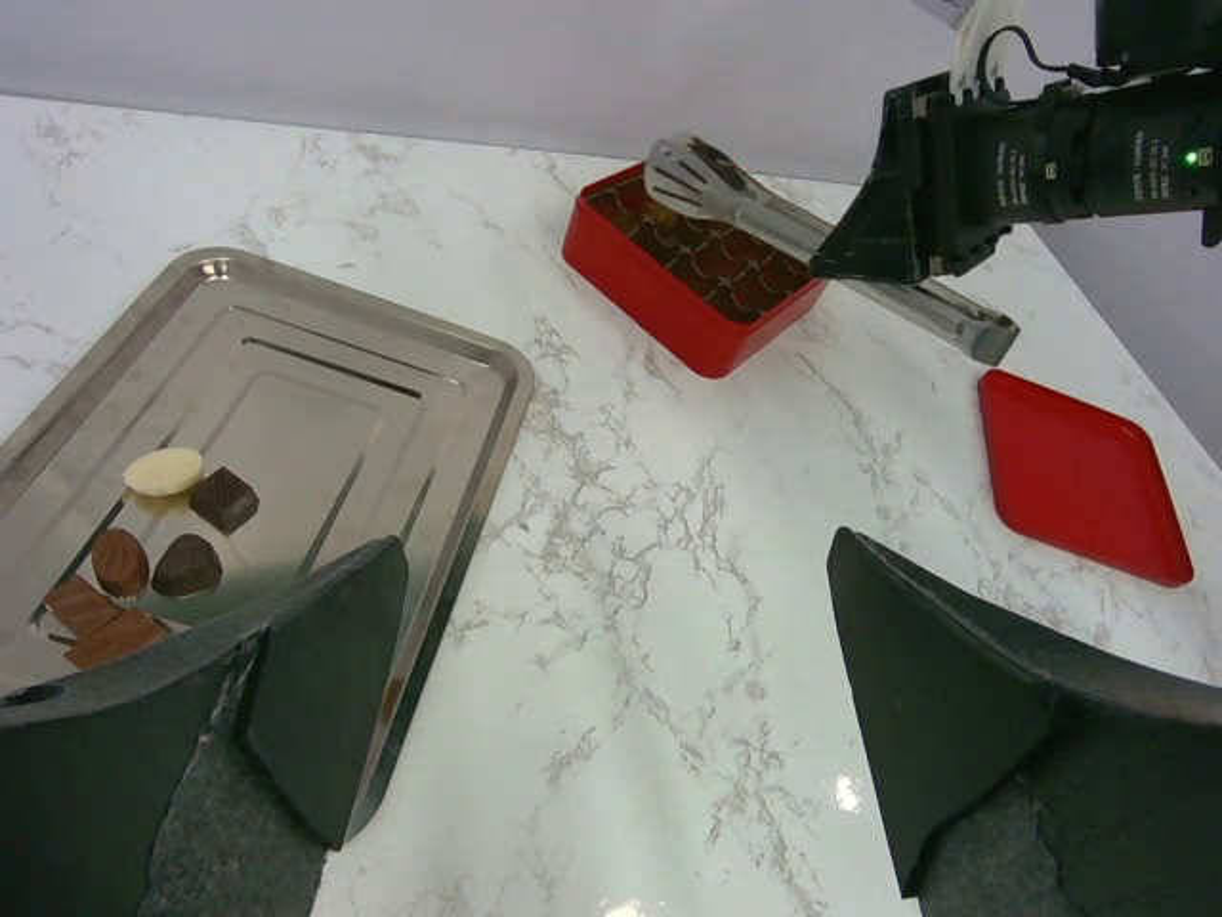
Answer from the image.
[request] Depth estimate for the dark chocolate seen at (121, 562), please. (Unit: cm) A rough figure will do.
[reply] Its depth is about 38cm.
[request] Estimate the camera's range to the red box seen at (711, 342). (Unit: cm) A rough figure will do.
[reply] 58cm, roughly.
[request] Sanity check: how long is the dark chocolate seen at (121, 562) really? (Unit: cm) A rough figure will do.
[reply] It's about 4cm long.
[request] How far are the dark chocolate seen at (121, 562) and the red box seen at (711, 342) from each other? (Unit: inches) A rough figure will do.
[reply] About 16in, straight-line.
